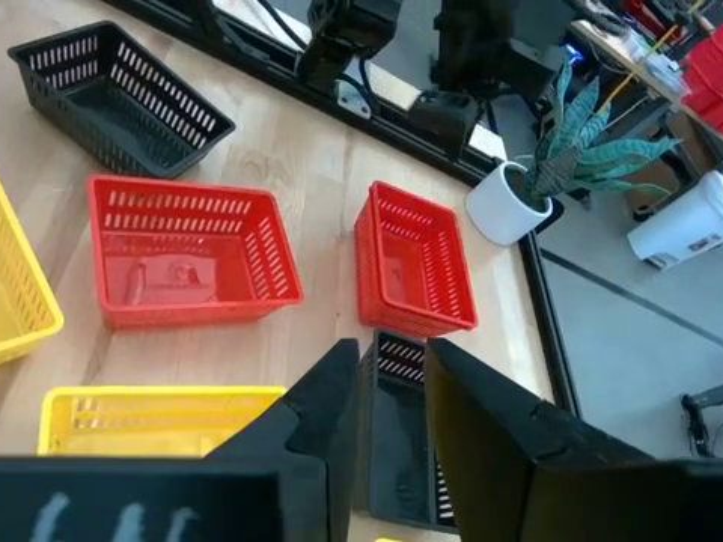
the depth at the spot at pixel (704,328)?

Around 2998 mm.

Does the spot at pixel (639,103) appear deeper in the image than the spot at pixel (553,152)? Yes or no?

yes

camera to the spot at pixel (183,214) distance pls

Estimated at 405 mm.

